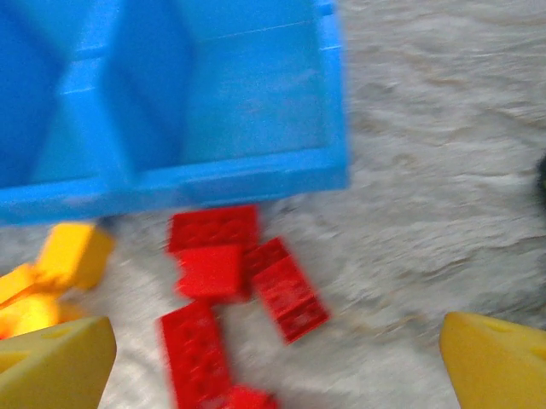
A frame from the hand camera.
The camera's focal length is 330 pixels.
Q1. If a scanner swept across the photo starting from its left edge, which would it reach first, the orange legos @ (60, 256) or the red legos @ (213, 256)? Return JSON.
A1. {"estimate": "the orange legos"}

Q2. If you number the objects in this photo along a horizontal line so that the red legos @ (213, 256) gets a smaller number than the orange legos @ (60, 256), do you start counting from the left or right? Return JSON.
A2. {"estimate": "right"}

